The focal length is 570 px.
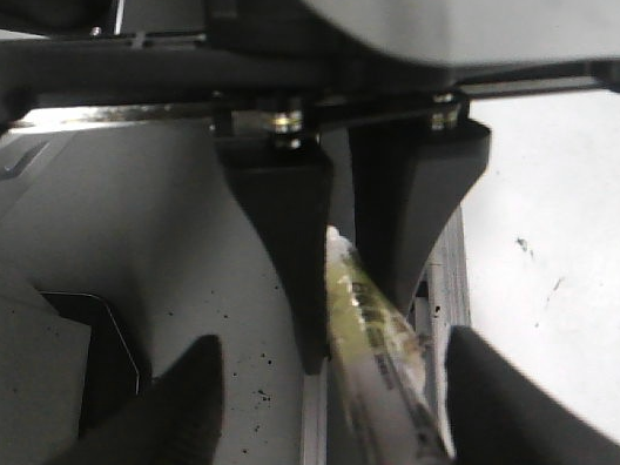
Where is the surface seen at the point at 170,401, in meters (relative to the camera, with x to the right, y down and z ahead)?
(-0.021, 0.025, 0.088)

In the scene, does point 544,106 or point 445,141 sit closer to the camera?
point 445,141

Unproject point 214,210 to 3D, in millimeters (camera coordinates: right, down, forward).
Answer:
(-211, -48, 1283)

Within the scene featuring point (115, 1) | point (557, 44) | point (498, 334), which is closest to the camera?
point (557, 44)

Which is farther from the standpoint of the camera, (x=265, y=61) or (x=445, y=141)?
(x=445, y=141)

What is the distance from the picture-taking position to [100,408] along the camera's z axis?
3.051 feet

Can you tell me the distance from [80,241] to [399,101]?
1.161 m

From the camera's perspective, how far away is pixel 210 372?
0.103 metres

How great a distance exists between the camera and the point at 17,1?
1.241 ft

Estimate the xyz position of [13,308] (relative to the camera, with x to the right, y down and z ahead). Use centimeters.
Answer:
(-32.0, 8.2, 64.7)

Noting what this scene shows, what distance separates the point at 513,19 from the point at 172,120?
0.288ft

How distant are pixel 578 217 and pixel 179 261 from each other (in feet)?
3.373

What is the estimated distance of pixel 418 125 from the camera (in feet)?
0.469

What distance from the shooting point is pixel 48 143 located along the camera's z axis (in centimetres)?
43.9

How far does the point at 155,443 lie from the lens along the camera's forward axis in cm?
7.7

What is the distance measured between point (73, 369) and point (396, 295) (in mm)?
796

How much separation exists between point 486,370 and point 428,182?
6.2 cm

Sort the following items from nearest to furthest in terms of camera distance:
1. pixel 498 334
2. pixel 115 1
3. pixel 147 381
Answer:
pixel 498 334 → pixel 115 1 → pixel 147 381

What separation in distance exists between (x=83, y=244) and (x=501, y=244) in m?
1.048

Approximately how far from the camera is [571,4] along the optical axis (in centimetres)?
6.2

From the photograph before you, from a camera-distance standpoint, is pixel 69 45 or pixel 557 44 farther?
pixel 69 45

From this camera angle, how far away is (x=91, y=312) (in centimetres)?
99.7

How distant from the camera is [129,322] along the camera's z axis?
3.757 feet
